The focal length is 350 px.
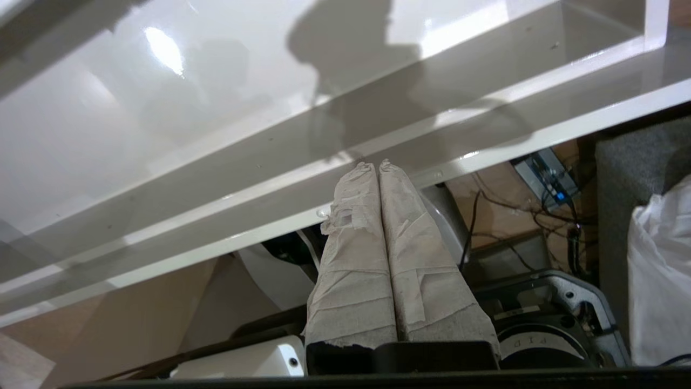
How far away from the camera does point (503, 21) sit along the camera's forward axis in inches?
15.81

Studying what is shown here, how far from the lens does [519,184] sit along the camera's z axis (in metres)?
0.971

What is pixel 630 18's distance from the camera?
279mm

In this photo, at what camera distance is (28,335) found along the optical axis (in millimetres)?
1630

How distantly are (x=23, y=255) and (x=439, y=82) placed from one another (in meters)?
0.726

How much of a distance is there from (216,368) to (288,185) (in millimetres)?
235

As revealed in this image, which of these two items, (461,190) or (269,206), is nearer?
(269,206)

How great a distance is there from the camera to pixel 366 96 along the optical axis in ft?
1.406

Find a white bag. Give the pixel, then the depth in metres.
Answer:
[661, 281], 0.681 metres

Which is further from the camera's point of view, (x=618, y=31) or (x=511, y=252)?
(x=511, y=252)

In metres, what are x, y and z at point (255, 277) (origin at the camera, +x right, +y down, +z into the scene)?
(-0.232, 0.211, 0.905)

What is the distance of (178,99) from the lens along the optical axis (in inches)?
19.00

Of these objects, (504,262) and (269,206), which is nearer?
(269,206)

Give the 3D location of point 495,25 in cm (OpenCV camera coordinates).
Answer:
(17.8, -20.0, 40.5)

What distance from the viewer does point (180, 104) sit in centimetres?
48.6

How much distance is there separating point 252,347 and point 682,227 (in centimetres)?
76.9

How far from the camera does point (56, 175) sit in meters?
0.583

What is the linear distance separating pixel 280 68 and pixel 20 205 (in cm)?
56.9
